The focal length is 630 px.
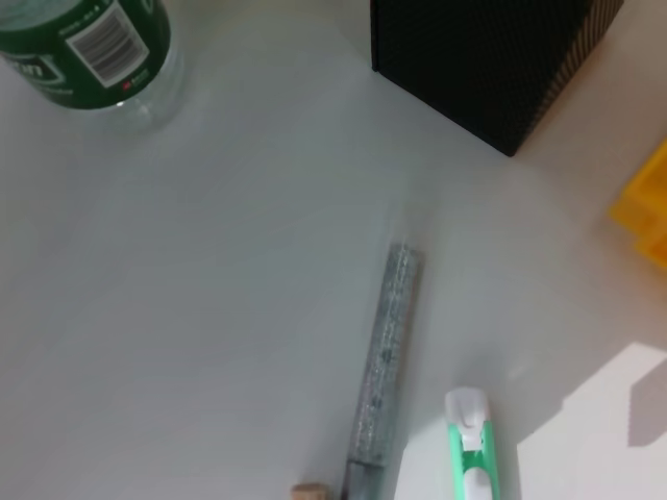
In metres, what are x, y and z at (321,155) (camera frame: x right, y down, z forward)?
(-0.008, -0.040, 0.262)

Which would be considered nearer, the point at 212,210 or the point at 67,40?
the point at 67,40

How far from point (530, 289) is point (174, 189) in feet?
0.49

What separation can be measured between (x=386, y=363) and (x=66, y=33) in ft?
0.50

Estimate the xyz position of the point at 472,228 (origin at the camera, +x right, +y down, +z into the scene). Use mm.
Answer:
(52, -9, 250)

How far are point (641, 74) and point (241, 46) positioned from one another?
169 millimetres

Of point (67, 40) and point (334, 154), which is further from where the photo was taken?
point (334, 154)

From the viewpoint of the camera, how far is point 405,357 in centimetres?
23.7

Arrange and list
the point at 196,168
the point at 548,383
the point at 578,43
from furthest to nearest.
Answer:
the point at 196,168 > the point at 548,383 > the point at 578,43

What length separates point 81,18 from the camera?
199 mm

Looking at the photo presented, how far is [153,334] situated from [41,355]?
0.04 m

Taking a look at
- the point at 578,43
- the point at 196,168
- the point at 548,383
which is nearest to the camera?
the point at 578,43

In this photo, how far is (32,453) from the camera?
9.36 inches

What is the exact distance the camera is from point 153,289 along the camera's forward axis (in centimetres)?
25.1

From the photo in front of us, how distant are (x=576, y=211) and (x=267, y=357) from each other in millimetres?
133

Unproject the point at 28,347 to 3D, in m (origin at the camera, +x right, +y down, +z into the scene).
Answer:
(-0.121, 0.037, 0.248)

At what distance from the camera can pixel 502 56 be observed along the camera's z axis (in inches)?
7.96

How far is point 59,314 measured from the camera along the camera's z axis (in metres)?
0.25

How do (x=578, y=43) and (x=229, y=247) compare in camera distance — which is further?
(x=229, y=247)

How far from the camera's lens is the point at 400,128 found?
263mm

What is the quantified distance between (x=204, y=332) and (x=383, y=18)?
0.444ft

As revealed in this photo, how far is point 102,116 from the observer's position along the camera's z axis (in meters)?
0.27

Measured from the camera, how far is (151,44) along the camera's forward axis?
23.4 centimetres
